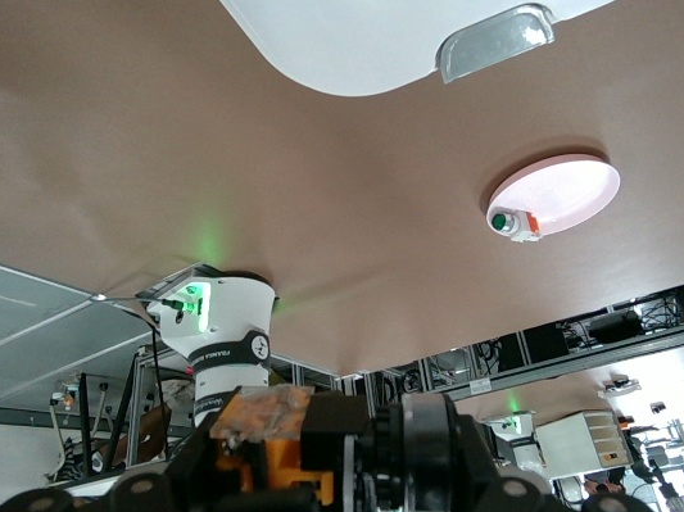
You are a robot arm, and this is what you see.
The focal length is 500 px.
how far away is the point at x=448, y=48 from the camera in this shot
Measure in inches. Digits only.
11
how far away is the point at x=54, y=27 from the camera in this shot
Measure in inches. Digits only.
16
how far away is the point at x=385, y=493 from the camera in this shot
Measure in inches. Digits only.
5
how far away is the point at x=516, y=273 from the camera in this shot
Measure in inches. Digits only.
36
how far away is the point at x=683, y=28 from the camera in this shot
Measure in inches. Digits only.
18
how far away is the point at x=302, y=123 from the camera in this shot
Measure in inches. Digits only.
21
